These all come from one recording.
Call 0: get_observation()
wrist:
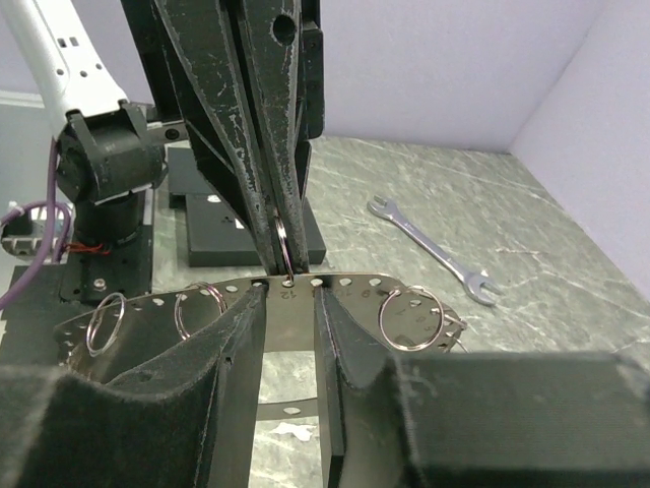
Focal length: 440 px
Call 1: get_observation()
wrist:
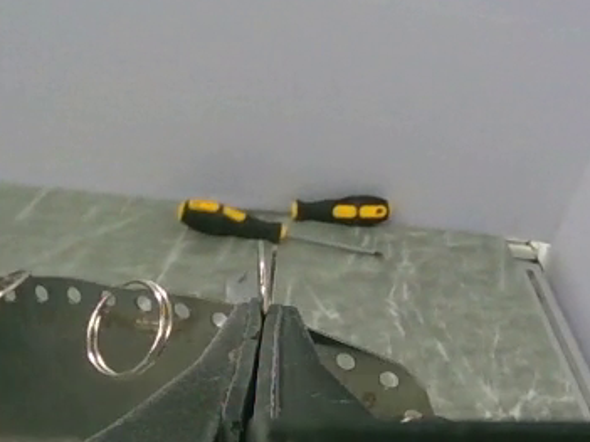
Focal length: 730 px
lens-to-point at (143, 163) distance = 71 centimeters.
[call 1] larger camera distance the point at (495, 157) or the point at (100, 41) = The point at (495, 157).
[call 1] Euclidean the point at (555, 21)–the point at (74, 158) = 46 centimeters.
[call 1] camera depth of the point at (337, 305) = 66 centimeters.
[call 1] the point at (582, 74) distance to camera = 68 centimeters.
